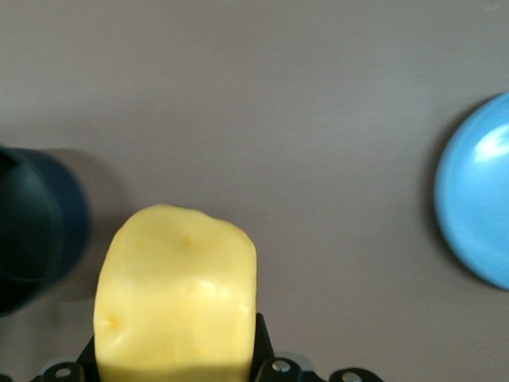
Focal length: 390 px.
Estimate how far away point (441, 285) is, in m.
0.385
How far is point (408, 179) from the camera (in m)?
0.383
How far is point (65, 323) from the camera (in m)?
0.444
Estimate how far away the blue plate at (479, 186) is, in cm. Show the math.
Actual size ~ 15.8 cm
Edges: (479, 108), (479, 275)
Size in the image = 275 - 108 = 167 px
Depth = focal length * actual size / size in the image = 390 * 15.8 / 167 = 36.9 cm
